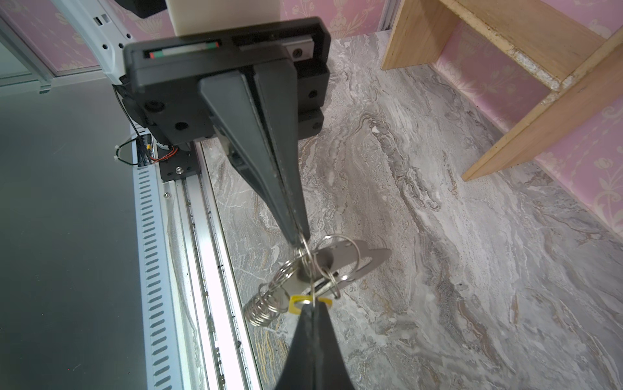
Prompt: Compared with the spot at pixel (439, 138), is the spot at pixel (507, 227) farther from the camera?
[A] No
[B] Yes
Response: A

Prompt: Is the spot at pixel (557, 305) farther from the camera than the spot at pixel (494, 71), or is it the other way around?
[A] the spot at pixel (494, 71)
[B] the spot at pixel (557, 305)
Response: A

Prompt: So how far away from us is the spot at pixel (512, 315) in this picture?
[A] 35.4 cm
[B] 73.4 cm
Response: A

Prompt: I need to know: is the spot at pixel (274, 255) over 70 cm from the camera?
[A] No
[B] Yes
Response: A

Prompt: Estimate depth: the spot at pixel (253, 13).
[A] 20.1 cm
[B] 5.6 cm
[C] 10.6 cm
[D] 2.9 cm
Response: C

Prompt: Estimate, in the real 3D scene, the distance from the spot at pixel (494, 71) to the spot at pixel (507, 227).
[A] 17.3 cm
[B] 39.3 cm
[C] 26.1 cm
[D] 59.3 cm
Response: B

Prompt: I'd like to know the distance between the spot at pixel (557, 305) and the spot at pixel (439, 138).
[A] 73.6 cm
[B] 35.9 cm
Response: B

